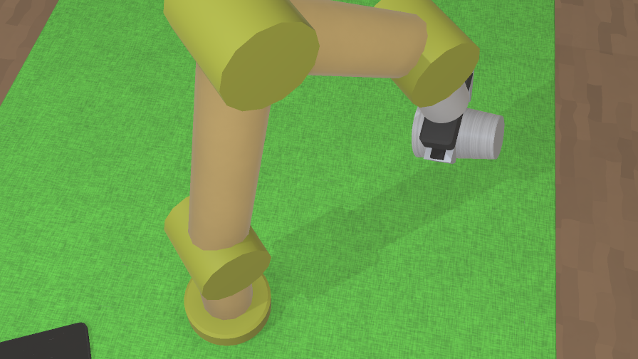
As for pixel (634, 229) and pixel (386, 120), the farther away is pixel (634, 229).
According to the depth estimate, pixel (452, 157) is 883 millimetres from the camera.
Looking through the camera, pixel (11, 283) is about 973 millimetres away.
